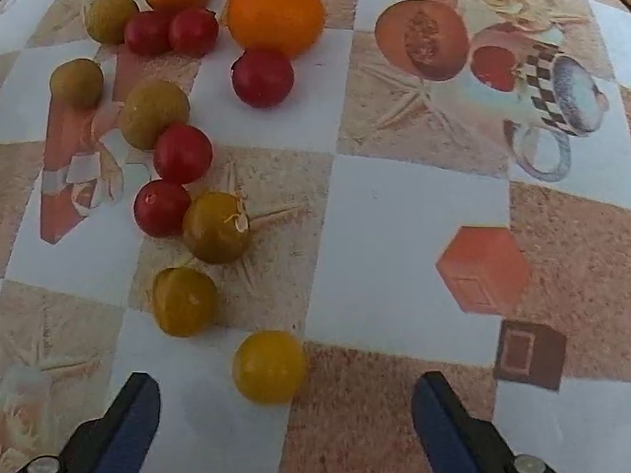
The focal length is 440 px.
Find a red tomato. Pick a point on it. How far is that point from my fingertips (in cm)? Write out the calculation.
Where the fingertips would meet: at (288, 387), depth ~ 12.9 cm
Red tomato: at (183, 151), depth ~ 14.2 cm
Ahead = object depth - fingertip depth = 14.2 - 12.9 = 1.3 cm
Right of the fingertips ~ -3.5 cm
Down from the fingertips ~ -7.6 cm
Distance = sqrt(ahead**2 + right**2 + down**2) = sqrt(1.3**2 + (-3.5)**2 + (-7.6)**2) = 8.5 cm
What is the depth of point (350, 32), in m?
0.167
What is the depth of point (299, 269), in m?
0.141
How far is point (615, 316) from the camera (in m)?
0.120
